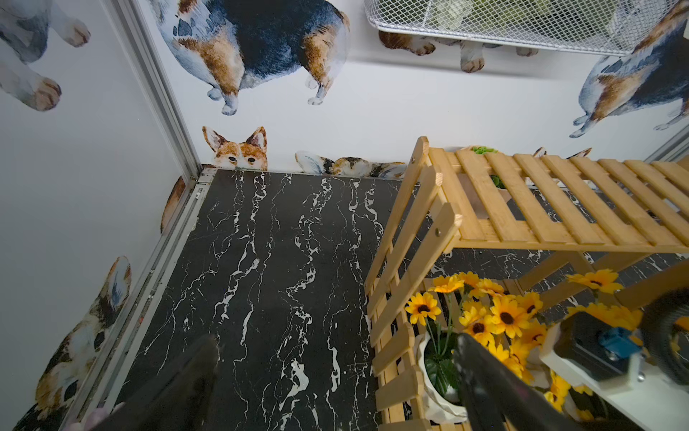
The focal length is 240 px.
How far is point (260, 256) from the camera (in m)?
0.455
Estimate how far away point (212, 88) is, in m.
0.476
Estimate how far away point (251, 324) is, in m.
0.380
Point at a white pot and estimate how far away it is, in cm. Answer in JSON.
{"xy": [443, 412], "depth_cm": 25.3}
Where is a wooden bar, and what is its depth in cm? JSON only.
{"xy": [510, 232], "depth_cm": 17.1}
